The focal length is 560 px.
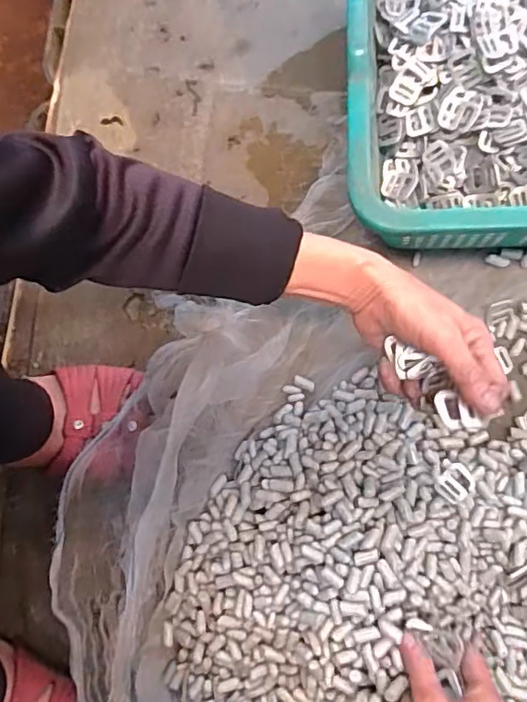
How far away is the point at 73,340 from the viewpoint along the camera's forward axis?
0.561m

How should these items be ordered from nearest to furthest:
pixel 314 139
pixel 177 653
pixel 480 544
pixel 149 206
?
pixel 149 206, pixel 480 544, pixel 177 653, pixel 314 139

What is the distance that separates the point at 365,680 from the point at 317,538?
0.356 feet

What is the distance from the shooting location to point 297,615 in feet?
1.422

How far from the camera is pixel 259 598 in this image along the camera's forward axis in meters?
0.449

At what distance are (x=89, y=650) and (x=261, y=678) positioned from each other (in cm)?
14.1

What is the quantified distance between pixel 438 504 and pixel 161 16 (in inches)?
21.93

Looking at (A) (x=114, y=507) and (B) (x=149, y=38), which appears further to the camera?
(B) (x=149, y=38)

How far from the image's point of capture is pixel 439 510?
1.442 ft

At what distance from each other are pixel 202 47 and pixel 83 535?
0.485 m

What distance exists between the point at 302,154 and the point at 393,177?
0.312 feet

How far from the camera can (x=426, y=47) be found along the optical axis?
483 mm

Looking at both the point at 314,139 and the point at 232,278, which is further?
the point at 314,139

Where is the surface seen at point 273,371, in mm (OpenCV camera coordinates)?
(11, 19, 518)

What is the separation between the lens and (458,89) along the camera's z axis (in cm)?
46.9

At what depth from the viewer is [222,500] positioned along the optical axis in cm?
49.6

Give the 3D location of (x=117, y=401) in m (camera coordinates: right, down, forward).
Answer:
(-0.128, 0.045, 0.506)

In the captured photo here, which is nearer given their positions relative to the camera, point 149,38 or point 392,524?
point 392,524

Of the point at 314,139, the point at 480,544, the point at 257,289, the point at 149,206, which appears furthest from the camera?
the point at 314,139

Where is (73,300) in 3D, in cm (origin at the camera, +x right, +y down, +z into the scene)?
(-18.4, -4.9, 56.4)

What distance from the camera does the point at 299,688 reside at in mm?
437

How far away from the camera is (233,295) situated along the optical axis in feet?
1.297

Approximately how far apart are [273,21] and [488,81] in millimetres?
248
